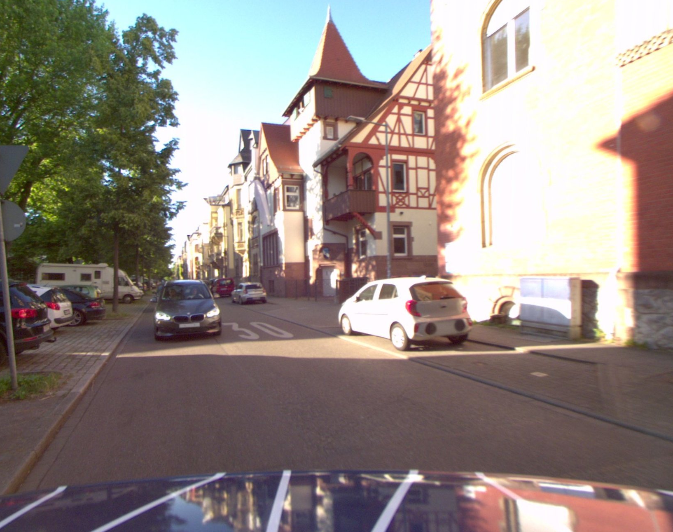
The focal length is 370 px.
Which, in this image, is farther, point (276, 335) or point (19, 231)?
point (276, 335)

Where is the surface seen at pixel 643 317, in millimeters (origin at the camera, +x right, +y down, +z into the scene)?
(5280, 930, 7337)

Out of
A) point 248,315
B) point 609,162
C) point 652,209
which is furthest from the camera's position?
point 248,315

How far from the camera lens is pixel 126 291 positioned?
25.8 metres

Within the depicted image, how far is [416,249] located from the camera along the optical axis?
2360 centimetres

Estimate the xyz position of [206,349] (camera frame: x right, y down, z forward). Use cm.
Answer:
(-320, 203, 866)

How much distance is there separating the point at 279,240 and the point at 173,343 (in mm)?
18583

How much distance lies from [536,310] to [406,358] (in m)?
3.18

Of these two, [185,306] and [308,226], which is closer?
[185,306]

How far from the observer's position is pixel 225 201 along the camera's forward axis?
2180 inches

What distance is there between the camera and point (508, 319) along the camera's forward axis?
10.3 metres

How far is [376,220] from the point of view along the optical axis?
73.9 feet

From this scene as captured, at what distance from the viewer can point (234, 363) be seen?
7231 mm

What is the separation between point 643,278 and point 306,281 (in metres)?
17.3

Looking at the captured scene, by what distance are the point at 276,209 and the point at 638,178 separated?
2610 centimetres

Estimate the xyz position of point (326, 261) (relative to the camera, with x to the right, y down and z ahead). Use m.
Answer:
(-0.90, -0.29, 25.59)

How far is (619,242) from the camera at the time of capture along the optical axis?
313 inches

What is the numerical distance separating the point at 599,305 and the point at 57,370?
10672 mm

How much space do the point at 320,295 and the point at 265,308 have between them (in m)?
6.37

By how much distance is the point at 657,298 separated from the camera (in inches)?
282

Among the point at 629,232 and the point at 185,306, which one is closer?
the point at 629,232

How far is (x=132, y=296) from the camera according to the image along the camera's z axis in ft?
86.8

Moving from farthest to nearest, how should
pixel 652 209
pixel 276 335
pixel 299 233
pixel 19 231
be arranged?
pixel 299 233
pixel 276 335
pixel 652 209
pixel 19 231
